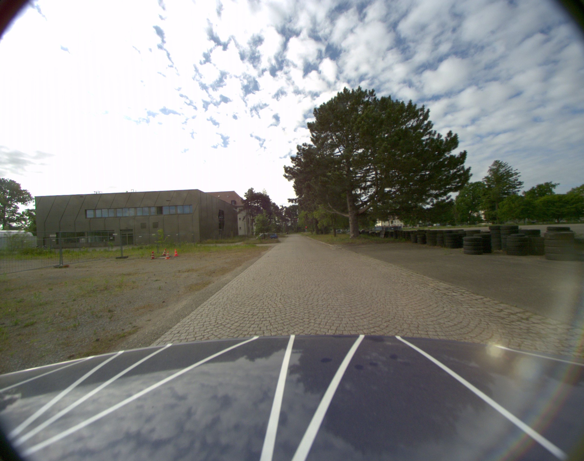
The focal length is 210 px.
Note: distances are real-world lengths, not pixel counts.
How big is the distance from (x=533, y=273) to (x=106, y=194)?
5335 cm

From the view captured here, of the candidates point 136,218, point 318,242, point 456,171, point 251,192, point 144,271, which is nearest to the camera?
point 144,271

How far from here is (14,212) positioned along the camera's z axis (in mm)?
67607

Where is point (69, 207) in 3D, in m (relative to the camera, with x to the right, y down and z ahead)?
(-41.37, -4.71, 37.99)

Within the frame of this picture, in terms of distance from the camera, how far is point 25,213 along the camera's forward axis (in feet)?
228

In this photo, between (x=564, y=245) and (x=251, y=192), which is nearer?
(x=564, y=245)

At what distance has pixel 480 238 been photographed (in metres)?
9.97

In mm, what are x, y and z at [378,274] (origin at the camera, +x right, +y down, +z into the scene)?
(3198, 1566, 7674)

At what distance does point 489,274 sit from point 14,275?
20.0 meters

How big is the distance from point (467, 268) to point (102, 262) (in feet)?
67.9

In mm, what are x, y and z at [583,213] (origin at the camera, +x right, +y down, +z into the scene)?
(102753, -6887, 72542)

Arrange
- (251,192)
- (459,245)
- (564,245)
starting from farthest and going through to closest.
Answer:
(251,192) > (459,245) > (564,245)

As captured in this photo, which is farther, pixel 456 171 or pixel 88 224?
pixel 88 224

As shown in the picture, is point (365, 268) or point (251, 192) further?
point (251, 192)

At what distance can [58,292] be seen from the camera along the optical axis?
6.57 meters

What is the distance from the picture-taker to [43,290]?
6.94 meters

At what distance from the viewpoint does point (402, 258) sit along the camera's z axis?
10.7 m

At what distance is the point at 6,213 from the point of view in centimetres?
5820

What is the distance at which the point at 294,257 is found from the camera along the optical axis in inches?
537

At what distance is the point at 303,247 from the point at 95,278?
1665 centimetres

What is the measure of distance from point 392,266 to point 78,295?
11.1 m

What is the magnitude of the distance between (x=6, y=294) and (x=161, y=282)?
14.3 feet

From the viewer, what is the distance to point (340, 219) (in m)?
33.4
